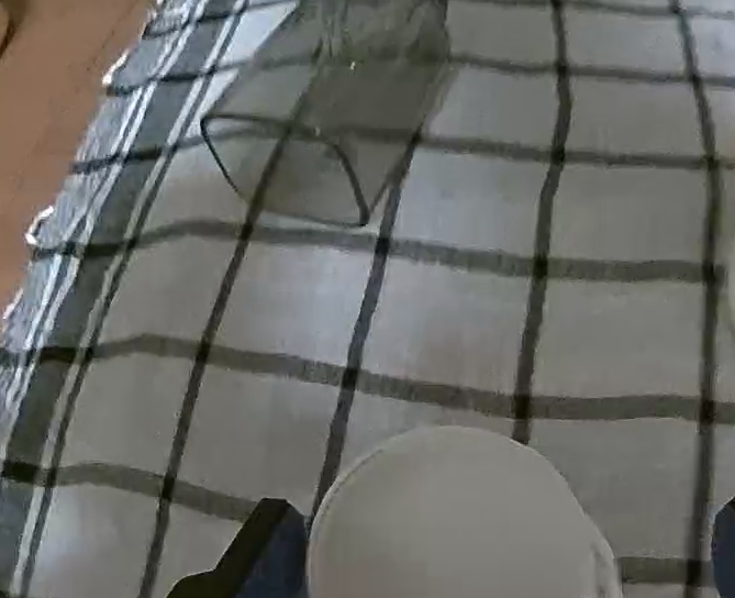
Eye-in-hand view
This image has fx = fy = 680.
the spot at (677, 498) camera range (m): 0.184
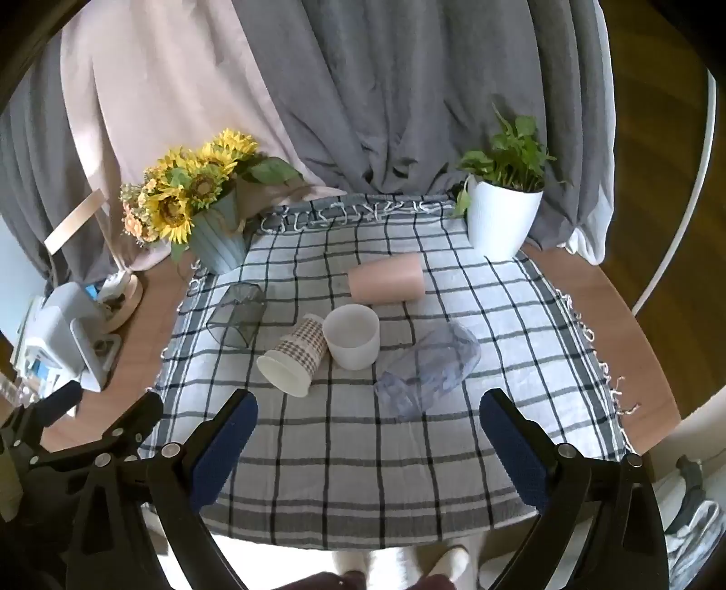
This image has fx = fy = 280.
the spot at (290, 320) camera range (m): 0.430
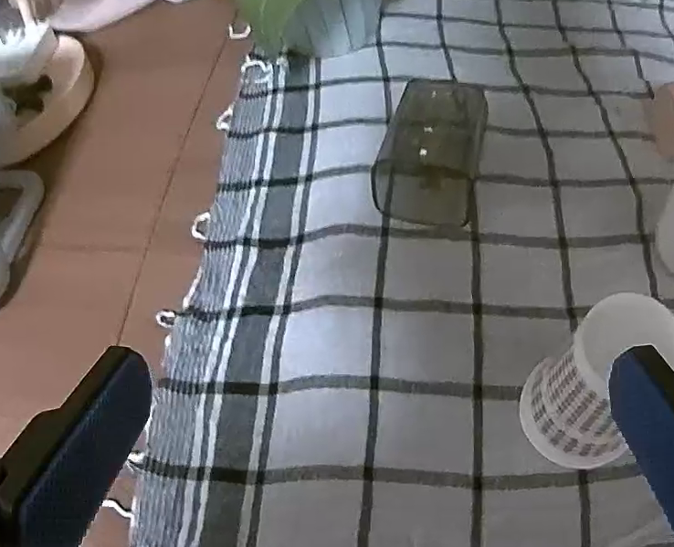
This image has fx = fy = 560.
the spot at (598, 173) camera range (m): 0.382
